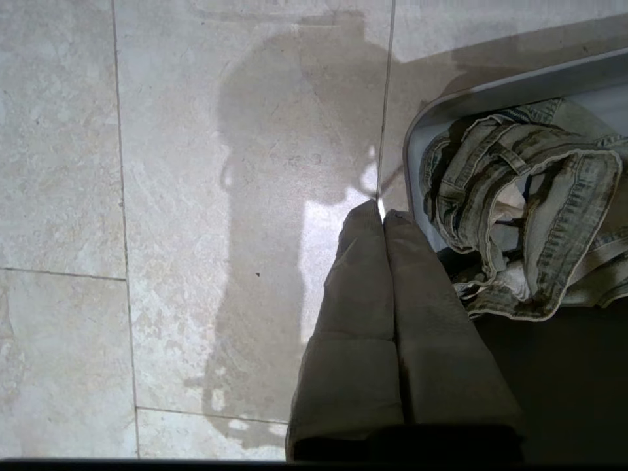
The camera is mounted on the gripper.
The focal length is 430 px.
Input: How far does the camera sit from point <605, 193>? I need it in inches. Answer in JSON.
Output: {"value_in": 16.4}
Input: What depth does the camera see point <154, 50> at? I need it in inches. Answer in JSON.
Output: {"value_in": 21.7}
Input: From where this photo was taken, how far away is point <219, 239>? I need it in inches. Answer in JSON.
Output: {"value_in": 23.3}
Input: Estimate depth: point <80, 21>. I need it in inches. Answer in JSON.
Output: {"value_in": 21.9}
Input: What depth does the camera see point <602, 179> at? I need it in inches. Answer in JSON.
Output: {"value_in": 16.3}
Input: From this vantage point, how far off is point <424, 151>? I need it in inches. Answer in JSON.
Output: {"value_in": 19.6}
